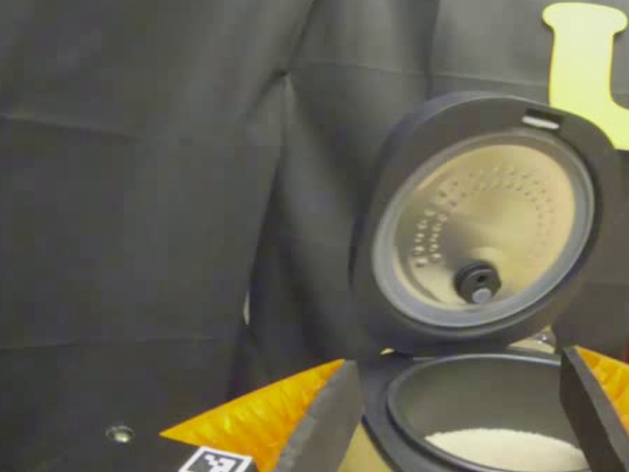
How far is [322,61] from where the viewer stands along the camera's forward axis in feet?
2.930

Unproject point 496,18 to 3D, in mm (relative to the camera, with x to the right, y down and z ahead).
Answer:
(363, -515, 765)

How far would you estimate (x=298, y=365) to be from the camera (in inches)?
39.23

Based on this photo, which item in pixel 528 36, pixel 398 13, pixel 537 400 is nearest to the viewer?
pixel 537 400

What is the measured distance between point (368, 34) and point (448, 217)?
68.3 centimetres

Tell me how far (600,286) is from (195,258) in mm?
770

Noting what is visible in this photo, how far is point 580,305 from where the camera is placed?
770 mm

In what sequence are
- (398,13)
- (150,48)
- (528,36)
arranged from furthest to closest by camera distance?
(398,13)
(528,36)
(150,48)

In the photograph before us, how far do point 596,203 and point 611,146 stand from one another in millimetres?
71

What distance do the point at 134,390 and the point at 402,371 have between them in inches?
21.89

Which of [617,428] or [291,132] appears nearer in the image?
[617,428]

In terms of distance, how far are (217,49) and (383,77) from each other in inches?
13.76

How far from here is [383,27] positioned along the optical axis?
2.788 feet

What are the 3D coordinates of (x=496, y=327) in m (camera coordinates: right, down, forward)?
(0.177, 0.114, 0.424)

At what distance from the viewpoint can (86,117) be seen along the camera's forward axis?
0.608 metres

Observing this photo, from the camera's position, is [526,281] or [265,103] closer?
[526,281]

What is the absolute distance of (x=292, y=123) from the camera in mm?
923

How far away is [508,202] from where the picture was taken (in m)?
0.368

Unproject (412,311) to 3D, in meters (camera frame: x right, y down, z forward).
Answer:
(0.086, 0.080, 0.401)

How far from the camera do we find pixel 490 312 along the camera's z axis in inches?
16.66

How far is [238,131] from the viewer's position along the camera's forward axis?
2.737 ft

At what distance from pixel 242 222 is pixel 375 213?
1.863ft

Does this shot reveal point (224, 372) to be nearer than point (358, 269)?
No
